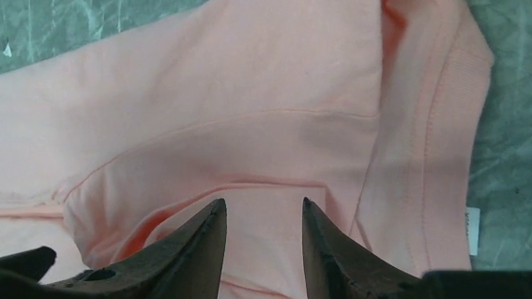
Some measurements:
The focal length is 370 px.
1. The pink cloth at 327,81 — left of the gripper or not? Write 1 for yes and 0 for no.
0
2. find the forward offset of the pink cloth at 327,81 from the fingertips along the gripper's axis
5.7 centimetres
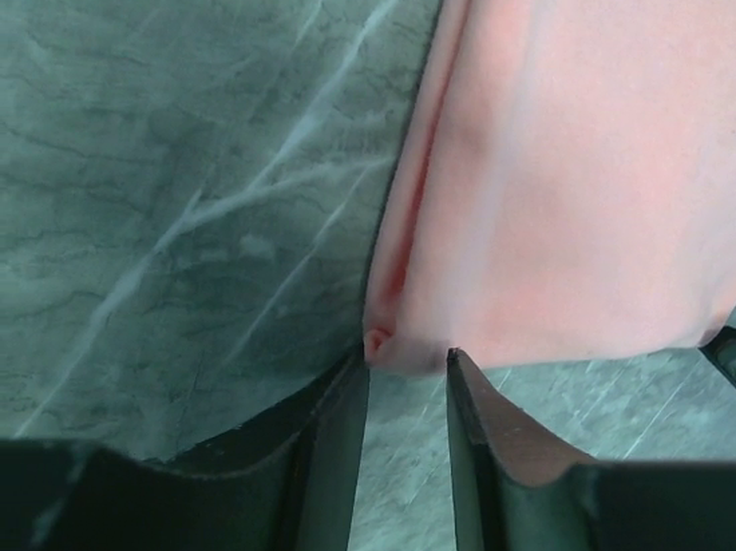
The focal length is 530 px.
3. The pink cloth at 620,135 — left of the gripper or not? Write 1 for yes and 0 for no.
0
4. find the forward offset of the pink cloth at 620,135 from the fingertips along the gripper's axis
5.7 centimetres
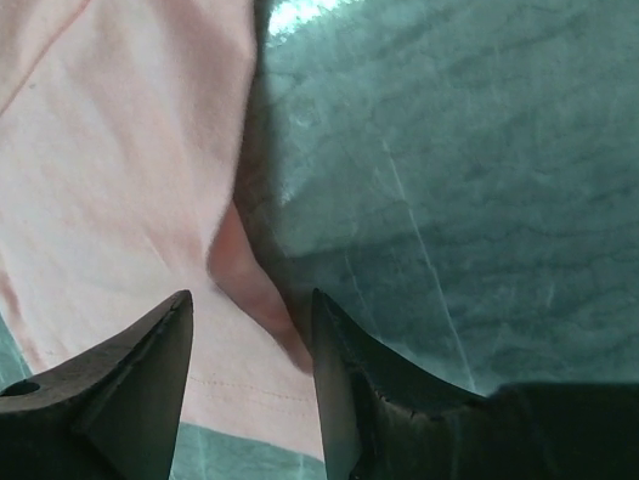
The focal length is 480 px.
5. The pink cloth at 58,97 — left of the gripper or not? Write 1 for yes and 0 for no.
1
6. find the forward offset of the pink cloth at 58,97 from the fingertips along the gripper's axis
6.6 centimetres
